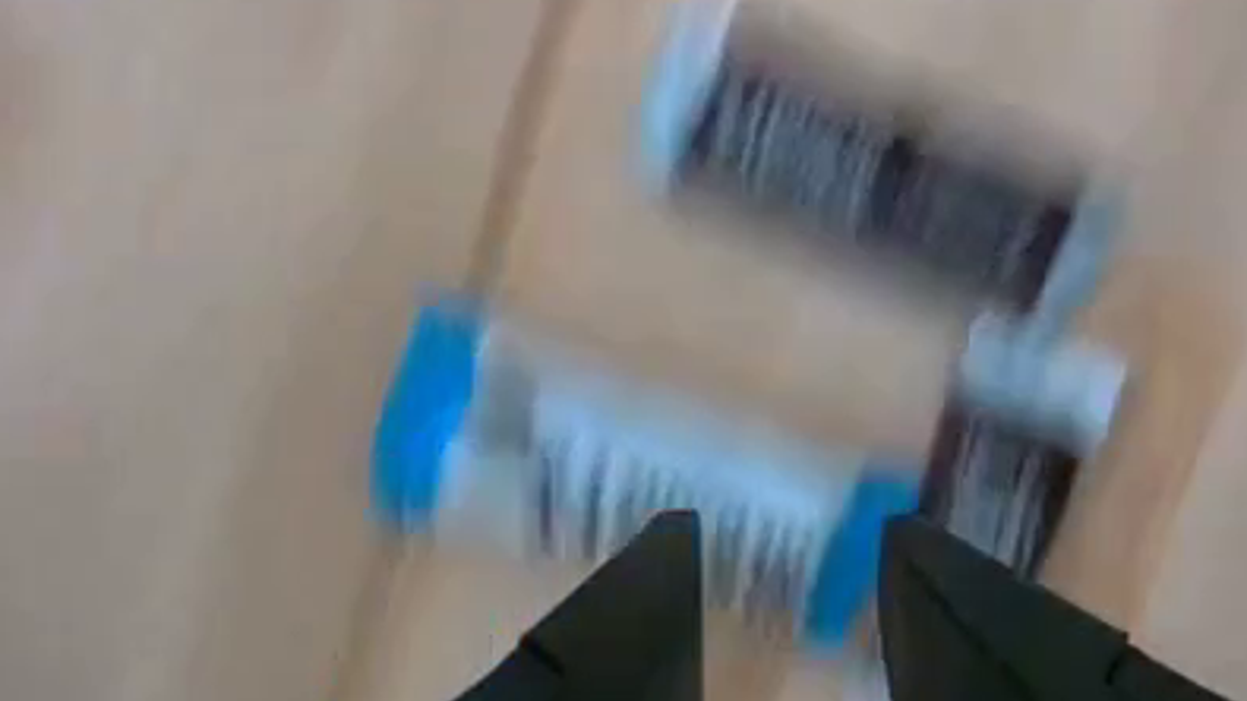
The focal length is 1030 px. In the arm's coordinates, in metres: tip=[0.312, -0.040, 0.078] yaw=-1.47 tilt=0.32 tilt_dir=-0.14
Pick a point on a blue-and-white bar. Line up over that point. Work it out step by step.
Blue-and-white bar: at (629, 472)
Going straight down, the gripper lands at: (724, 467)
Offset right in the picture ≈ -0.017 m
Offset up in the picture ≈ 0.000 m
Picture right, in the arm's axes = (cos(yaw), sin(yaw)) = (cos(-1.47), sin(-1.47)) = (0.101, -0.995)
Picture up, in the arm's axes = (-sin(yaw), cos(yaw)) = (0.995, 0.101)
Move = offset right · picture right + offset up · picture up = -0.017 · (0.101, -0.995) + 0.000 · (0.995, 0.101) = (-0.002, 0.017) m
Target = tip + move = (0.312, -0.040) + (-0.002, 0.017) = (0.310, -0.023) m
Distance to move = √((-0.002)² + 0.017²) = 0.017 m
Already lined up (within 0.02 m)? 0.017 < 0.02, so yes
